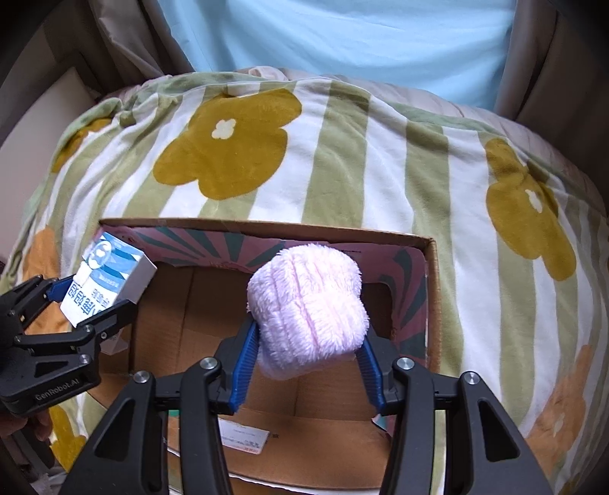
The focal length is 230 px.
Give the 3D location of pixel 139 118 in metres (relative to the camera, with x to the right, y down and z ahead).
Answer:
(-0.371, -0.314, 0.351)

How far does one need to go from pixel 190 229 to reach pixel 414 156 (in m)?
0.322

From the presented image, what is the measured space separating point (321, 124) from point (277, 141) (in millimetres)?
76

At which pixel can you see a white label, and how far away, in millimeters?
(243,435), 131 millimeters

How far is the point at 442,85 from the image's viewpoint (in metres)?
0.463

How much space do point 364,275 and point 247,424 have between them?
0.163m

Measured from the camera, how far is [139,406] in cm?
4.9

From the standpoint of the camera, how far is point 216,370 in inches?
2.82

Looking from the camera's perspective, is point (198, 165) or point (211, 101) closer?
point (198, 165)

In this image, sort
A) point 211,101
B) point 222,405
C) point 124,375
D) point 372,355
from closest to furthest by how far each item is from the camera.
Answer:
point 222,405 → point 372,355 → point 124,375 → point 211,101

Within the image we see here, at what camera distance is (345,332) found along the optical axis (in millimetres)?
90

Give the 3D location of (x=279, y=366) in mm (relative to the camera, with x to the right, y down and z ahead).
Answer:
(-11, 47, 94)

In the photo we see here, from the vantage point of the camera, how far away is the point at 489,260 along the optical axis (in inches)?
8.93

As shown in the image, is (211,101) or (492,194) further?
(211,101)

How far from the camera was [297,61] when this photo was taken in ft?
1.779

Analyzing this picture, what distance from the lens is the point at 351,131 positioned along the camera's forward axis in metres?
0.317

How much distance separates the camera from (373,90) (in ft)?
1.369

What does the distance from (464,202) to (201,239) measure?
324 millimetres
